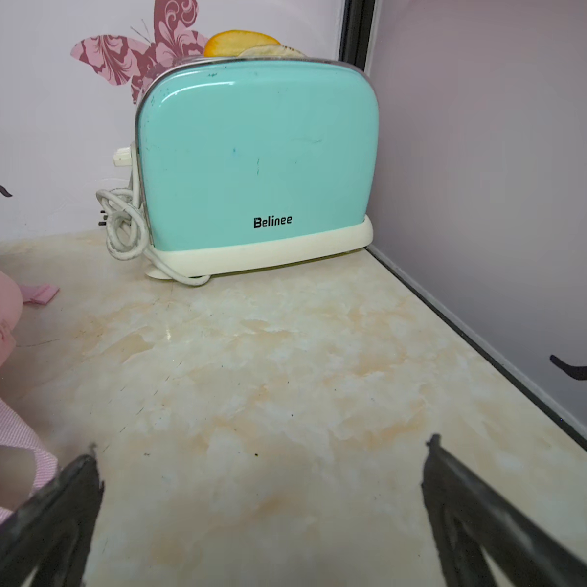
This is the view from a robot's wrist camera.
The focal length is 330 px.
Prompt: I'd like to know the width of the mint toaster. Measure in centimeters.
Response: 25.2 cm.

